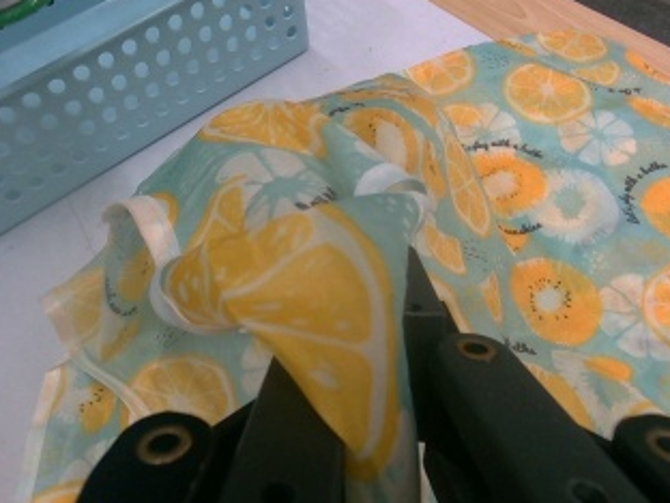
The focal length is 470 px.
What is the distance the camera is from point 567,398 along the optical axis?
19.7 centimetres

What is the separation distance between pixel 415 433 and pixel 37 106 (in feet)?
0.868

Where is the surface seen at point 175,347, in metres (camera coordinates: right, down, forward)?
(-0.069, 0.041, 0.198)

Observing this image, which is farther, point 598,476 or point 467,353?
point 467,353

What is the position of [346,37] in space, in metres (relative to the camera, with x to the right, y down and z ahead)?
(0.009, -0.159, 0.346)

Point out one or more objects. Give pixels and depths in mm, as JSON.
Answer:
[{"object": "basket", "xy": [82, 110], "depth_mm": 262}, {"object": "fruit-print cloth", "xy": [619, 207], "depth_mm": 244}]

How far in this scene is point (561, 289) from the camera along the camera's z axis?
0.226 m

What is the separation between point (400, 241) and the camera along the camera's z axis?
0.284ft

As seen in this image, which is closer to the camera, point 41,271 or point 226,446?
point 226,446

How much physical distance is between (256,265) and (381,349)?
24mm

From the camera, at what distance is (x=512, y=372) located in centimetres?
6.7

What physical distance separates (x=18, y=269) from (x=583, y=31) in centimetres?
42.2

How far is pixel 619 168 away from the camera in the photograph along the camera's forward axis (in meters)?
0.256

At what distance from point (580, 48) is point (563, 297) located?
196mm

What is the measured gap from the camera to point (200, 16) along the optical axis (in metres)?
0.268

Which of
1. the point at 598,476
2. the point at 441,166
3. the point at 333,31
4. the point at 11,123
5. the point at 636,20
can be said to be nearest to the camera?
the point at 598,476

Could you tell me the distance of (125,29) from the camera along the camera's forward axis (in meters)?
0.246

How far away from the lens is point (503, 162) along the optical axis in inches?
10.55
